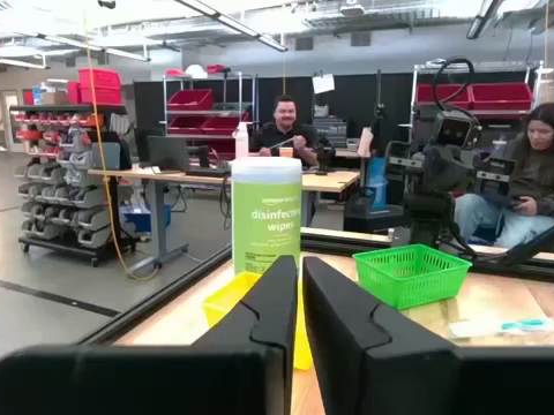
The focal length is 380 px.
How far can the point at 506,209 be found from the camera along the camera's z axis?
6.460 feet

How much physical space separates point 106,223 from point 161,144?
36.78 inches

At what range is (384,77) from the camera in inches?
149.81

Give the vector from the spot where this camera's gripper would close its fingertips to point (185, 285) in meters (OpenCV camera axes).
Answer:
(-0.157, 0.107, 0.496)

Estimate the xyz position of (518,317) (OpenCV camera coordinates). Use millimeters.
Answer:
(344, 157, 536)

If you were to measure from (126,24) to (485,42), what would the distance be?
4168 millimetres

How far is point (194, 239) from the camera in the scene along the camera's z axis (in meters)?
3.640

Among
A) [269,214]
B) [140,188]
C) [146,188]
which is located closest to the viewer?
[269,214]

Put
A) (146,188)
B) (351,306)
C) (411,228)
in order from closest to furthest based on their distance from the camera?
(351,306), (411,228), (146,188)

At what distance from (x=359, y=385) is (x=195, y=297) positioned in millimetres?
549

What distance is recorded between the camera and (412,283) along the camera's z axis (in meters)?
0.562

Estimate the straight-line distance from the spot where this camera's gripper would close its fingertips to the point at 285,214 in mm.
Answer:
438

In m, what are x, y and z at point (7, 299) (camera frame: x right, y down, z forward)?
(-1.731, 0.589, 2.319)

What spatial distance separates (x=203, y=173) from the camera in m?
2.357

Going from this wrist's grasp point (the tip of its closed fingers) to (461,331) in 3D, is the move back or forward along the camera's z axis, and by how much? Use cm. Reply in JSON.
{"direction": "forward", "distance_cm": 38.5}

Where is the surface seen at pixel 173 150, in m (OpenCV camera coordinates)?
(-0.694, -0.382, 2.488)

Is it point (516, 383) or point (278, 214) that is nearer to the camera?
point (516, 383)

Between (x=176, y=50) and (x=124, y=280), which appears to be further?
(x=176, y=50)

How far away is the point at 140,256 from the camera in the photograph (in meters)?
3.180

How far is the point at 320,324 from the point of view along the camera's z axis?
3.31 inches

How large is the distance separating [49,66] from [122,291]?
148.20 inches

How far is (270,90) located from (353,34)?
1265mm

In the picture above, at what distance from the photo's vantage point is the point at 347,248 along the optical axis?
0.780m

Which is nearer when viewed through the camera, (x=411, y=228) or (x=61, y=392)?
(x=61, y=392)

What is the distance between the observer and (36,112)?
111.48 inches

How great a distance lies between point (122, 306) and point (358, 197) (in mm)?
1698

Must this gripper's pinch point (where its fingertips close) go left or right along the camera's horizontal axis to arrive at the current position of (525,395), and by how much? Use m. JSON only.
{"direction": "right", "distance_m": 0.017}
